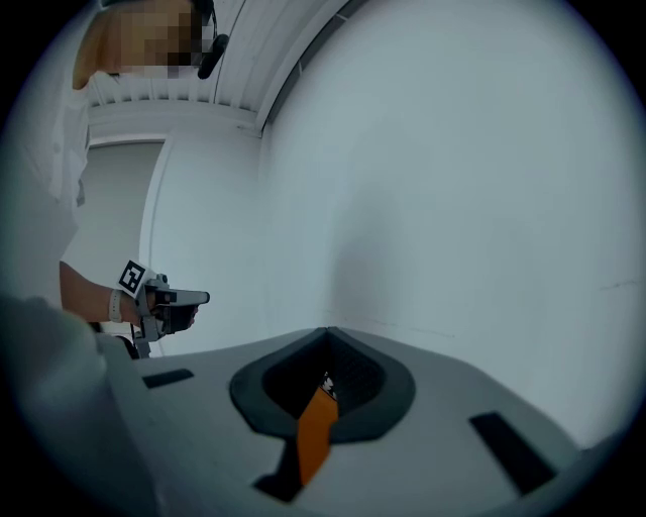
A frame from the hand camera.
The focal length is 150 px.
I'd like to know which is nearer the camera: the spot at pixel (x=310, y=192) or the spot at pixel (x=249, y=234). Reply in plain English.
The spot at pixel (x=310, y=192), it seems.
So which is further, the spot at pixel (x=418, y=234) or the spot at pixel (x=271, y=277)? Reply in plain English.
The farther one is the spot at pixel (x=271, y=277).
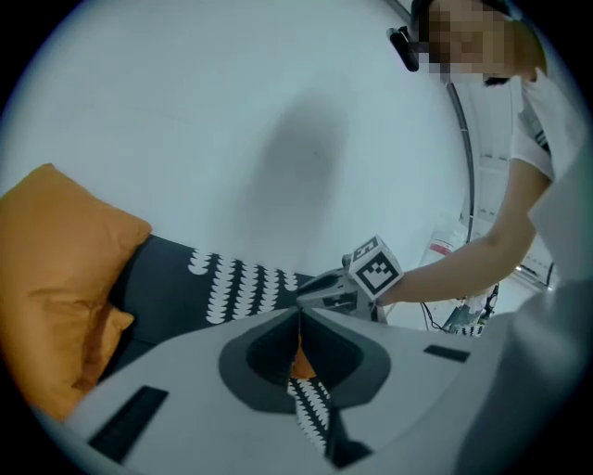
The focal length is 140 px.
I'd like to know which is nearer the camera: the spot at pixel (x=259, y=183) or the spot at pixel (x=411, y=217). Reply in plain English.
The spot at pixel (x=259, y=183), it seems.
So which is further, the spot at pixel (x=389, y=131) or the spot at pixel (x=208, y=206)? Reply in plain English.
The farther one is the spot at pixel (x=389, y=131).
